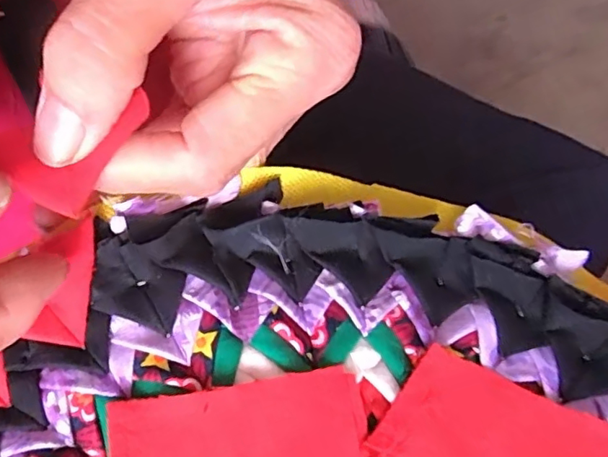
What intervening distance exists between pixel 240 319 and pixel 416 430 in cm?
6.0

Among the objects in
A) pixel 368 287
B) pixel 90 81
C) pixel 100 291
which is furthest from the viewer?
pixel 368 287

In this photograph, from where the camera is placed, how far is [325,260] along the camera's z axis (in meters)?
0.179

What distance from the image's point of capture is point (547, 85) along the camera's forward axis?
1386mm

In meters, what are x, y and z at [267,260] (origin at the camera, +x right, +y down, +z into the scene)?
(-0.012, 0.011, 0.176)

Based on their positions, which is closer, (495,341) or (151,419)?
(151,419)

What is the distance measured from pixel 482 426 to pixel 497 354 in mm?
24

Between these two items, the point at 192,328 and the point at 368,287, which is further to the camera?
the point at 368,287

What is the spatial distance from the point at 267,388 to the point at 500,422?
0.069 meters

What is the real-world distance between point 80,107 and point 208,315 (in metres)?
0.067

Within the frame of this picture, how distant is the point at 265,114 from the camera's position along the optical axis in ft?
0.497

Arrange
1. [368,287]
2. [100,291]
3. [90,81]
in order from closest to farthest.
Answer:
[90,81], [100,291], [368,287]

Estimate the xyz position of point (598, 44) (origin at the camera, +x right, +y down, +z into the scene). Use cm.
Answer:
(78.7, -48.6, 167.2)

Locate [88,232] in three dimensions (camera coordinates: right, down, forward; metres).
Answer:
(-0.064, 0.001, 0.158)

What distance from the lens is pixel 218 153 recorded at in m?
0.149

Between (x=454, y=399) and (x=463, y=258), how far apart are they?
0.046 meters

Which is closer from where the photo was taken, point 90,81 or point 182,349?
point 90,81

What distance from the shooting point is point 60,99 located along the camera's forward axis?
138 millimetres

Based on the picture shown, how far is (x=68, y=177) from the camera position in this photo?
0.472 ft

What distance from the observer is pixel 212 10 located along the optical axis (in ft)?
0.507

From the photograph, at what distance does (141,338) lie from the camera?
0.514 ft

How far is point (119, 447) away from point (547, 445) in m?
0.121

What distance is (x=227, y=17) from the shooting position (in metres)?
0.155
